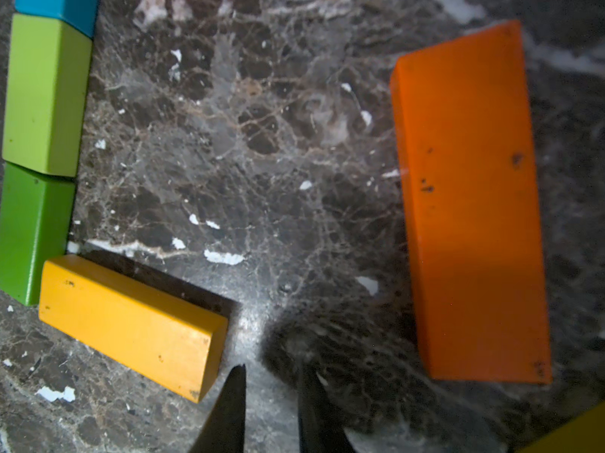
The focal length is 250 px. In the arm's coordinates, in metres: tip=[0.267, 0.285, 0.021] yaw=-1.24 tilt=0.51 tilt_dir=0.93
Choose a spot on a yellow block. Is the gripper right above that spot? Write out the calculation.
Yellow block: pixel (151, 331)
Going straight down, the gripper lands at: (277, 362)
Gap right in the picture ≈ -0.050 m
Gap up in the picture ≈ 0.013 m
Picture right, in the arm's axes = (cos(yaw), sin(yaw)) = (cos(-1.24), sin(-1.24)) = (0.325, -0.946)
Picture up, in the arm's axes = (-sin(yaw), cos(yaw)) = (0.946, 0.325)
Move = gap right × picture right + gap up × picture up = -0.050 × (0.325, -0.946) + 0.013 × (0.946, 0.325) = (-0.004, 0.052) m
Goal = tip + move = (0.267, 0.285) + (-0.004, 0.052) = (0.263, 0.337) m
Length of the move = √((-0.004)² + 0.052²) = 0.052 m
Lined up (within 0.02 m)? 0.052 ≥ 0.02, so no
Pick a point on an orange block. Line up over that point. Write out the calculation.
Orange block: pixel (459, 82)
Going straight down, the gripper lands at: (277, 362)
Gap right in the picture ≈ 0.054 m
Gap up in the picture ≈ 0.090 m
Picture right, in the arm's axes = (cos(yaw), sin(yaw)) = (cos(-1.24), sin(-1.24)) = (0.325, -0.946)
Picture up, in the arm's axes = (-sin(yaw), cos(yaw)) = (0.946, 0.325)
Move = gap right × picture right + gap up × picture up = 0.054 × (0.325, -0.946) + 0.090 × (0.946, 0.325) = (0.103, -0.022) m
Goal = tip + move = (0.267, 0.285) + (0.103, -0.022) = (0.370, 0.263) m
Length of the move = √(0.103² + (-0.022)²) = 0.105 m
Lined up already (within 0.02 m)? 0.105 ≥ 0.02, so no
